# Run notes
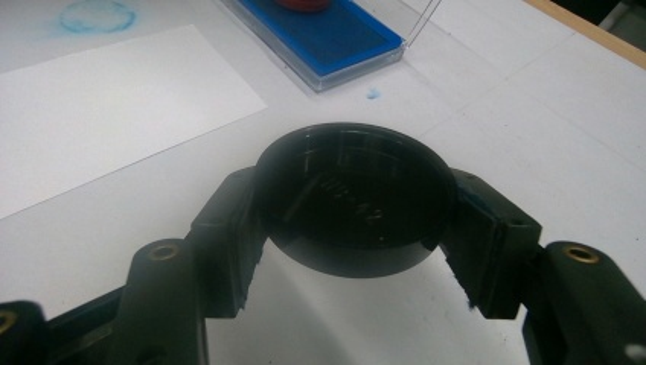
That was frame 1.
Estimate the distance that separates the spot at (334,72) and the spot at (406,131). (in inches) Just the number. 2.5
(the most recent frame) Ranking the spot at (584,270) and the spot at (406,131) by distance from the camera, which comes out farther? spot at (406,131)
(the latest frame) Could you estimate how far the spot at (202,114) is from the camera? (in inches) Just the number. 8.0
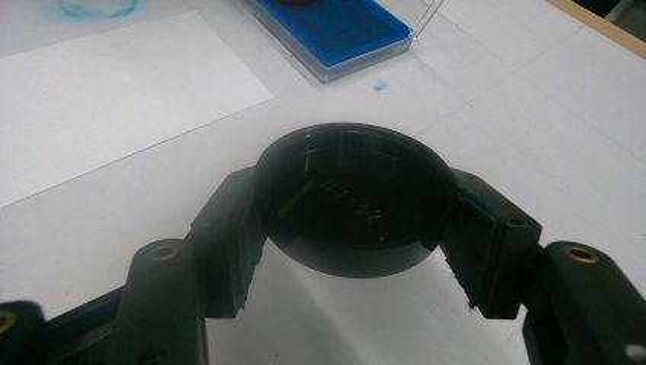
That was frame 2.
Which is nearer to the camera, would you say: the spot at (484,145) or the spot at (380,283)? spot at (380,283)
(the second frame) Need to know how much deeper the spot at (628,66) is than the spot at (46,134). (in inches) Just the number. 5.4
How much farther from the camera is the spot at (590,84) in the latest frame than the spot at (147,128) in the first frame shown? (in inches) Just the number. 3.5
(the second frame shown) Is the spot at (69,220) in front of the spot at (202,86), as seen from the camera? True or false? true
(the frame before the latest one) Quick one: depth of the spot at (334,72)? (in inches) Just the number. 8.8
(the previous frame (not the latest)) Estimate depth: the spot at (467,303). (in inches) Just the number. 6.3
